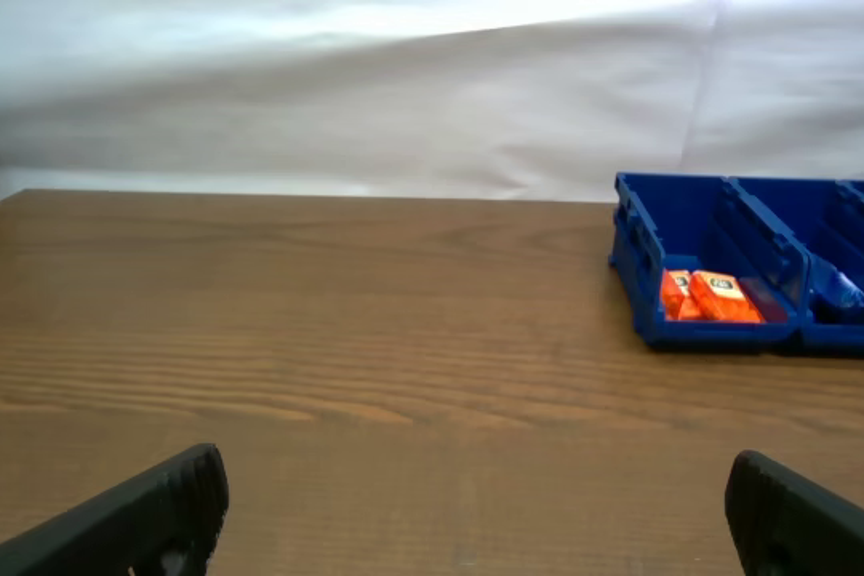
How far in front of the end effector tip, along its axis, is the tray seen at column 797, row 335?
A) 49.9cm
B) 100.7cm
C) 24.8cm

C

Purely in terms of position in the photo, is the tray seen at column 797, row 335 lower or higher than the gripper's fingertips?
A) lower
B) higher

B

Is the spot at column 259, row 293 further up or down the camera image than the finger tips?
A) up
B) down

A

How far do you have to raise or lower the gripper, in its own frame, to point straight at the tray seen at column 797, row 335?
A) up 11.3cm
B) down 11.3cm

B

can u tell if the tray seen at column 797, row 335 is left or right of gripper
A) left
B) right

B

